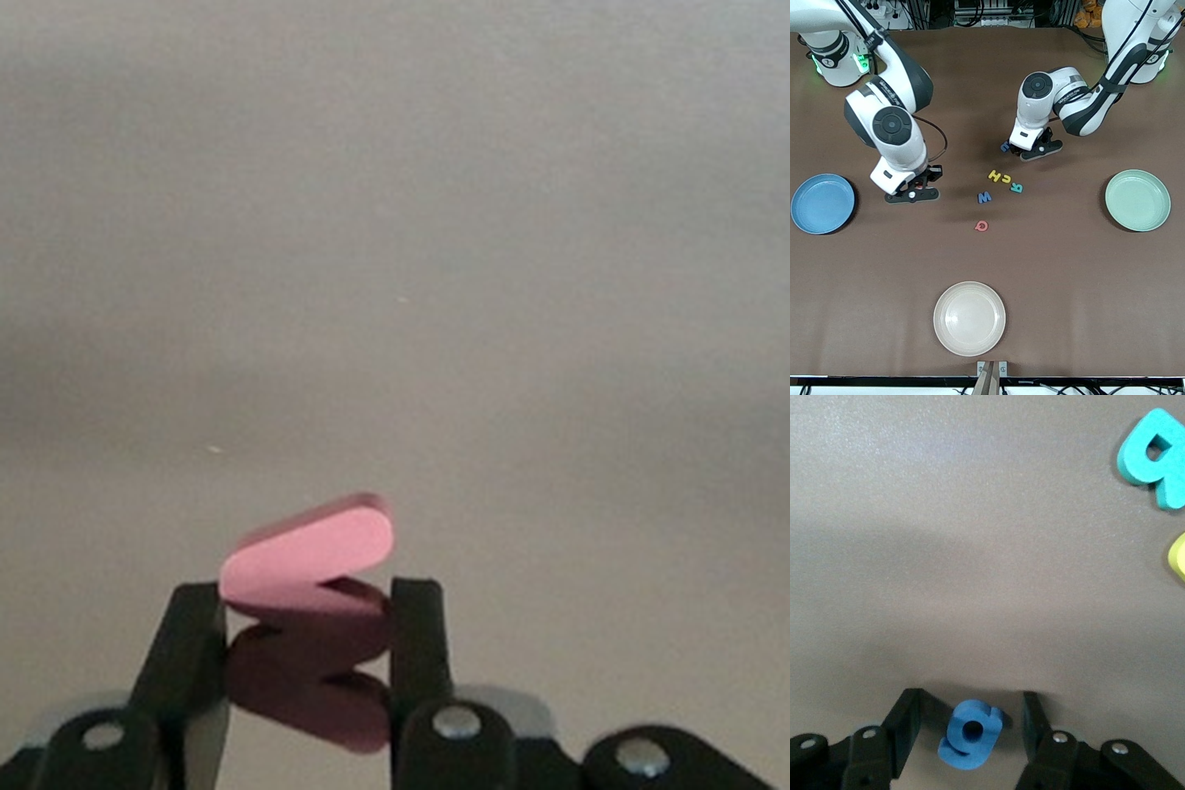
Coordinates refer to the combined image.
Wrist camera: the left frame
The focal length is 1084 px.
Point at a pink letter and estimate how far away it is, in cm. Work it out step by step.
Position in the image: (305, 554)
Endpoints: (301, 731), (307, 511)
Size in pixels = sqrt((307 - 301)**2 + (731 - 511)**2) = 220 px
Actual size ~ 3.2 cm
Depth = focal length * actual size / size in pixels = 1084 * 3.2 / 220 = 15.8 cm
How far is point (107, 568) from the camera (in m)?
0.321
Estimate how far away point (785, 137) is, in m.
0.305
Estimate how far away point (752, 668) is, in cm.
34.3
